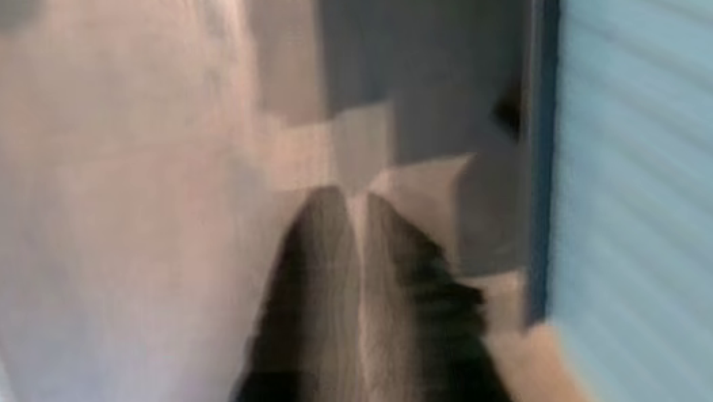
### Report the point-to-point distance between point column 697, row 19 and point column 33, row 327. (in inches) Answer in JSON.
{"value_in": 21.8}

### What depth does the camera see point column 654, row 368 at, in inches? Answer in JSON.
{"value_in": 14.3}

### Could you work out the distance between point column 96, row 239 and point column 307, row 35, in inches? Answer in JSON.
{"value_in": 8.8}

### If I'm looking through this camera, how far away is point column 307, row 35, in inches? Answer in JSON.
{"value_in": 25.8}

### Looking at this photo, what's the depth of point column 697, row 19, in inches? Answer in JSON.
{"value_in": 11.7}

